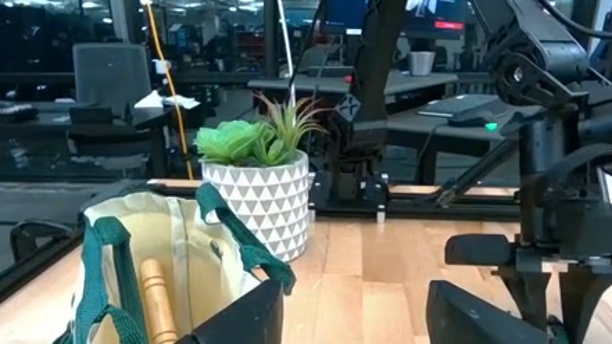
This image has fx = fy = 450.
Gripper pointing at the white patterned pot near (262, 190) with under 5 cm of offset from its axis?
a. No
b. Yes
a
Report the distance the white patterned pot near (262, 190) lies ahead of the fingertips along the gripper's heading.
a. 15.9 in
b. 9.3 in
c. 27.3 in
a
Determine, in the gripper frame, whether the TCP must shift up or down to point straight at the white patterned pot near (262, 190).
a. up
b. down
b
